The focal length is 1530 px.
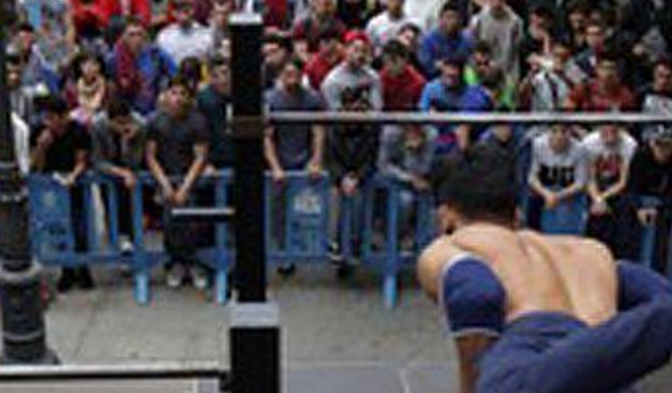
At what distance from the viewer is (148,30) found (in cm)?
1251

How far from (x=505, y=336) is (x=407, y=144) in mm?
6821

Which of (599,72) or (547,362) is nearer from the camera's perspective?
(547,362)

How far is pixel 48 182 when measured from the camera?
1036 centimetres

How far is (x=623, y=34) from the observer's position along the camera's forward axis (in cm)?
1303

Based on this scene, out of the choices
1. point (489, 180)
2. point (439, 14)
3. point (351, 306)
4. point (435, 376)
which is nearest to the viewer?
point (489, 180)

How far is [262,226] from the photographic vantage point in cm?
582

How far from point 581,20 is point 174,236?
434cm

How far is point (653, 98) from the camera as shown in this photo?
36.0 feet

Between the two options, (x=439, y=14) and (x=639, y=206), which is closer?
(x=639, y=206)

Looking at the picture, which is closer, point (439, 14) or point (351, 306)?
point (351, 306)

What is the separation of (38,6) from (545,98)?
453cm

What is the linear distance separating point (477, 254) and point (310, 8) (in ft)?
32.2

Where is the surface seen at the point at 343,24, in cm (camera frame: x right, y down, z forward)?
(7, -149, 1341)

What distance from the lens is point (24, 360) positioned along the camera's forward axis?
9.41 m

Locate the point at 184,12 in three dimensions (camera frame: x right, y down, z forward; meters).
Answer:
(-1.23, -1.49, 12.61)

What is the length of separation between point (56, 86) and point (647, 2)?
17.2ft

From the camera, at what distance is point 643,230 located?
34.1 feet

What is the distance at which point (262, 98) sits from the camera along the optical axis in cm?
564

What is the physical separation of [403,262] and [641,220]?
1.64 metres

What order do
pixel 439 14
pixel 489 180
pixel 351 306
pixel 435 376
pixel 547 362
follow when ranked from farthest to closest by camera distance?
pixel 439 14 > pixel 351 306 > pixel 435 376 > pixel 489 180 > pixel 547 362

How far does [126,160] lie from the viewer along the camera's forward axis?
10.7 m

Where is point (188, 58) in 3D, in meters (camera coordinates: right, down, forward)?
(-1.10, -1.02, 11.54)
